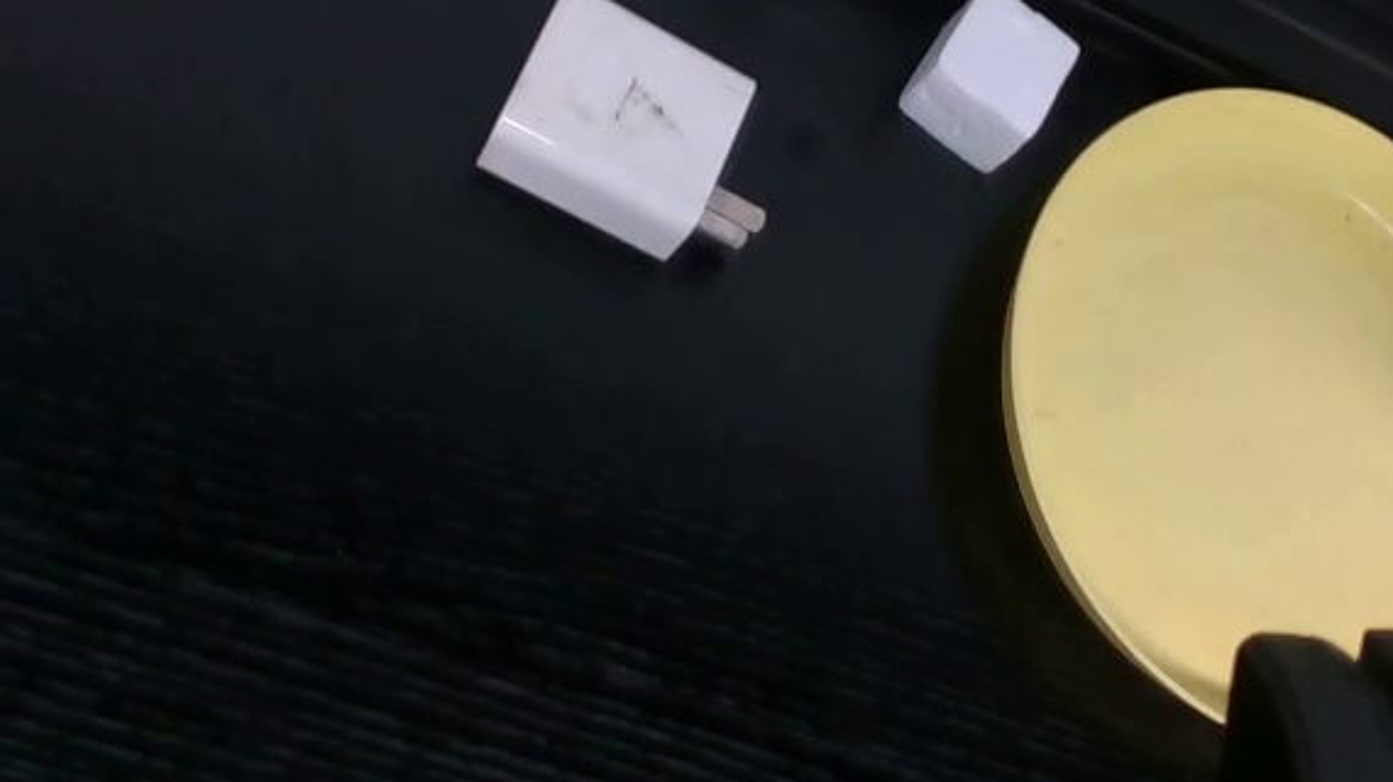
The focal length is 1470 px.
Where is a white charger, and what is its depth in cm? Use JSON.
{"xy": [621, 118], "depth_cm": 36.3}
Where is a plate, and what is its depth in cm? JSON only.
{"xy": [1284, 421], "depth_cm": 44.1}
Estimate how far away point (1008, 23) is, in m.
0.42
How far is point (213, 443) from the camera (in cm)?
33.0
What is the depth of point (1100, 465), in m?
0.41
